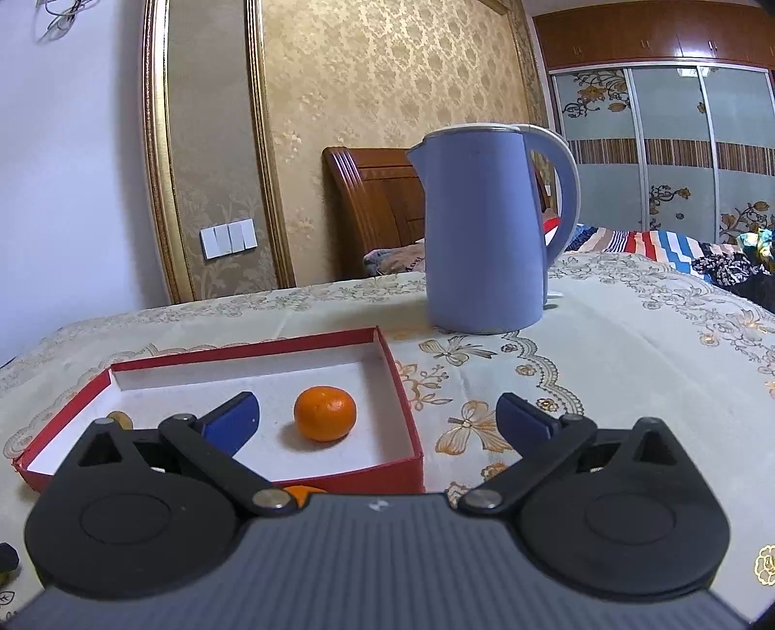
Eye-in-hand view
Q: If this picture were rotated 180 degrees, would the orange fruit @ column 324, row 412 end up to the left or right of the lavender-blue kettle?
A: right
Q: Rotate the picture so its right edge becomes the top. Is the lavender-blue kettle now below or above the orange fruit @ column 324, row 412?
A: above
Q: If both sat the same distance from one lamp, which of the orange fruit @ column 324, row 412 or the lavender-blue kettle would cast the smaller shadow?
A: the orange fruit
Q: If a camera held a short fixed distance away must tile images to capture a whole object, which of the lavender-blue kettle or the orange fruit @ column 324, row 412 would need more tiles?
A: the lavender-blue kettle
